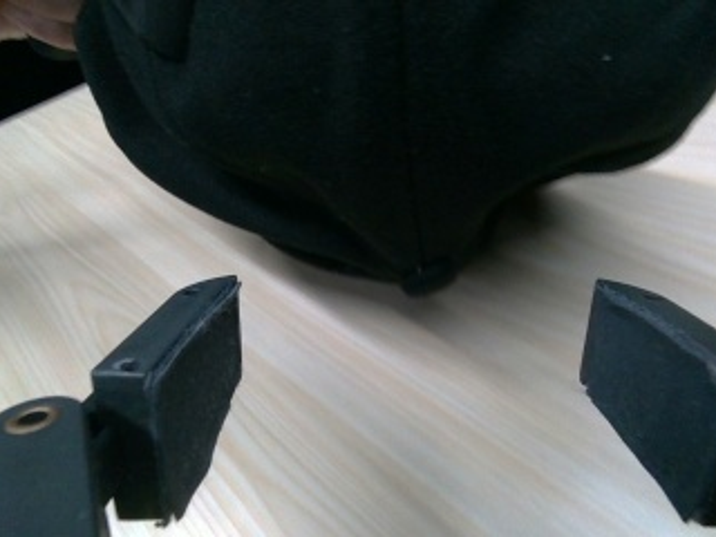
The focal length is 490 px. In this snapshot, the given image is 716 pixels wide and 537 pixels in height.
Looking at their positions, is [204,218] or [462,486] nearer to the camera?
[462,486]

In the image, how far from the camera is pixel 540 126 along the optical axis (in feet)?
0.45

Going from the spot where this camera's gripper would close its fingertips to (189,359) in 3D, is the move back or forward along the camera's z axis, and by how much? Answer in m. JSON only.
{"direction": "back", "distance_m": 0.039}

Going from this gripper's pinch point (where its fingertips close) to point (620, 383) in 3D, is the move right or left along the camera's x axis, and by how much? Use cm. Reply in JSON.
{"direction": "right", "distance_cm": 3.7}

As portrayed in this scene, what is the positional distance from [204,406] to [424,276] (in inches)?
5.07

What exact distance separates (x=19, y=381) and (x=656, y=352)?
284 mm

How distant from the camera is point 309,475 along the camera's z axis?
0.18m

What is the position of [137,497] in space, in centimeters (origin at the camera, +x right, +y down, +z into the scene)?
(-3.0, 3.1, 6.7)

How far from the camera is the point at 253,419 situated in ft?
0.67

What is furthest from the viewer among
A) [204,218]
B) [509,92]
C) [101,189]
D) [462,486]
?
[101,189]

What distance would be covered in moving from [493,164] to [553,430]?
0.10 meters

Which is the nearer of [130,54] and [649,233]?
[130,54]

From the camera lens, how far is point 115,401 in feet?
0.21

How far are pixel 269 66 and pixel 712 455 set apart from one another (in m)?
0.12

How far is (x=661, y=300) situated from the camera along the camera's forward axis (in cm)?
8.6

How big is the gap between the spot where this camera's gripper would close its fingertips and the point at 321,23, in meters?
0.07

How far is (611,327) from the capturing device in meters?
0.09

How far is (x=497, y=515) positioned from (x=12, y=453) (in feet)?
0.48

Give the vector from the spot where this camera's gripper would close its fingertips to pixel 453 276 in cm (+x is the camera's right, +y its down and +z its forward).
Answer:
(2.9, -0.3, 8.9)

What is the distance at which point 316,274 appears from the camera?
0.855 ft

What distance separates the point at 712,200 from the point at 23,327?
1.239 feet

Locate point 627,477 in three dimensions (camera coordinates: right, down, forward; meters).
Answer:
(0.089, 0.069, 0.159)

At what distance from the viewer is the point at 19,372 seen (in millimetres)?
254

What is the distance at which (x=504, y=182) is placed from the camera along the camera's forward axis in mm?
153

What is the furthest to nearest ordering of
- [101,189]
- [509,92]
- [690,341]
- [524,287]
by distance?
[101,189] > [524,287] > [509,92] > [690,341]

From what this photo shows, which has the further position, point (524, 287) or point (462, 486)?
point (524, 287)

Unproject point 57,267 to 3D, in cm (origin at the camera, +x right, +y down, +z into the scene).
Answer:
(-19.5, -0.1, 31.7)
